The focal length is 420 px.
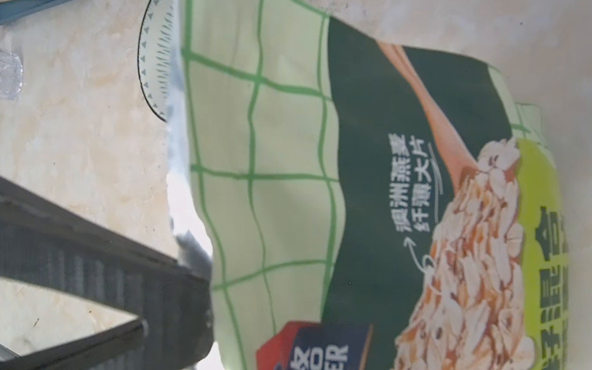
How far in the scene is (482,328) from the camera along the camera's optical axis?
0.13 metres

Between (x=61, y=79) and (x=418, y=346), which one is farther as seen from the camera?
(x=61, y=79)

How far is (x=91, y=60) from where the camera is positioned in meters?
0.47

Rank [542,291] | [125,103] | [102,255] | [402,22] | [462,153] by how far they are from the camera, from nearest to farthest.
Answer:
[102,255], [462,153], [542,291], [402,22], [125,103]

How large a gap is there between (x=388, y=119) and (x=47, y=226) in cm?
7.9

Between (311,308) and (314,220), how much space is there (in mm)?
18

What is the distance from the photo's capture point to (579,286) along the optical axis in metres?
0.22

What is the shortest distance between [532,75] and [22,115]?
1.994 ft

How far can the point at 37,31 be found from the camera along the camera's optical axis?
542 millimetres

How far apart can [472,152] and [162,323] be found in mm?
100

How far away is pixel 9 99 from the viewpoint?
1.877ft

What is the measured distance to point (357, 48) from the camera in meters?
0.10

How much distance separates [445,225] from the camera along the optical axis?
0.12 metres

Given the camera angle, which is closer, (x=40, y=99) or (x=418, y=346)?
(x=418, y=346)

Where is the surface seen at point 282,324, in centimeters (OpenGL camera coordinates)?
(-0.3, -2.7, -8.7)

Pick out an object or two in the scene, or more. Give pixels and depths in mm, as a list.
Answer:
- bag [259, 132]: 87 mm

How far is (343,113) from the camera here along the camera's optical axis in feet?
0.33

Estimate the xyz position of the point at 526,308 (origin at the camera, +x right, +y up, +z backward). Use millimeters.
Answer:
(74, -37, -142)
